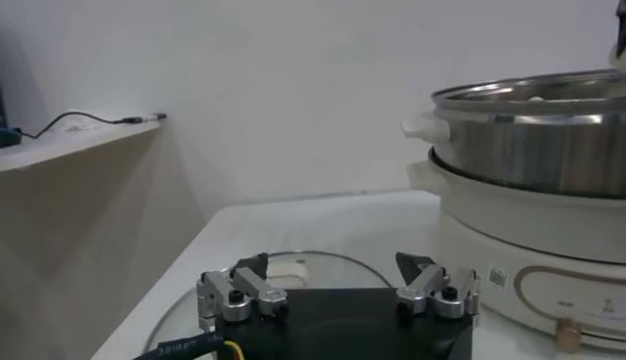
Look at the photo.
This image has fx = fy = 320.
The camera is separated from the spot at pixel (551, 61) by 59.2 cm.
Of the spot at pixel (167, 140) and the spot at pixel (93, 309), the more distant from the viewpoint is the spot at pixel (93, 309).
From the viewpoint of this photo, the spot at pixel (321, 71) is 63.5 cm away.
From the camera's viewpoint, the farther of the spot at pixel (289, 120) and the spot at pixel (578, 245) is the spot at pixel (289, 120).
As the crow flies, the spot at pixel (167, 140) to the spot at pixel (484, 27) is 67.4 cm.
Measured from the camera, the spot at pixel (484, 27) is 58.6 cm away.
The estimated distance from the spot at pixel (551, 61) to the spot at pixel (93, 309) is 122.4 cm.
